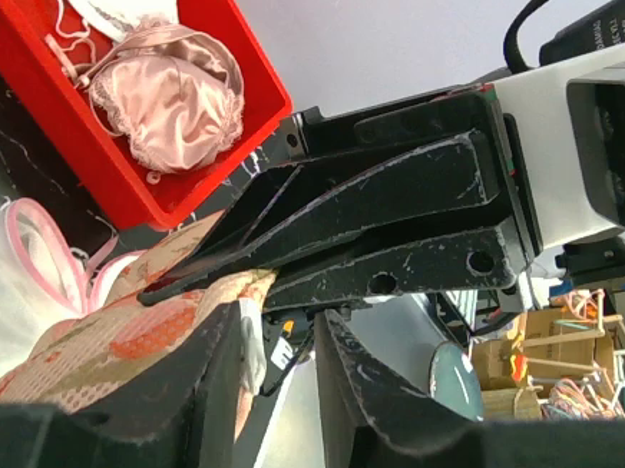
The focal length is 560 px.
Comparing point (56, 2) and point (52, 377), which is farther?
point (56, 2)

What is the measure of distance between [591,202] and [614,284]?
40.5cm

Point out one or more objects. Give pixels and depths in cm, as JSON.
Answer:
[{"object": "bag", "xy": [92, 355], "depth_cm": 16.7}]

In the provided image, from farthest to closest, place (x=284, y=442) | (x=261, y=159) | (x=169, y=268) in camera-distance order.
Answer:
(x=261, y=159) → (x=284, y=442) → (x=169, y=268)

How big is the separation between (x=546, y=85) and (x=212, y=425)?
142 millimetres

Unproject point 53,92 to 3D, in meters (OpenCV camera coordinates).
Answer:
(-0.212, -0.116, 0.449)

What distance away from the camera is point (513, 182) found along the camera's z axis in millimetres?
178

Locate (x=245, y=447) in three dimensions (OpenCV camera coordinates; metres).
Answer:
(-0.072, 0.231, 0.597)

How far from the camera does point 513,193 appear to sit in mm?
177

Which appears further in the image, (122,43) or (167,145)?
(167,145)

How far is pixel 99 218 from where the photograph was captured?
524mm

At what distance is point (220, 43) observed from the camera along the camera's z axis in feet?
1.99

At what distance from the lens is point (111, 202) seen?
0.51m

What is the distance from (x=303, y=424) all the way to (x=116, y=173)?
393 mm

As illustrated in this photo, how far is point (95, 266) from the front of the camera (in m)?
0.50

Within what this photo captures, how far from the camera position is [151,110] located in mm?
559

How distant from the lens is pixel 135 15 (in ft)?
1.93
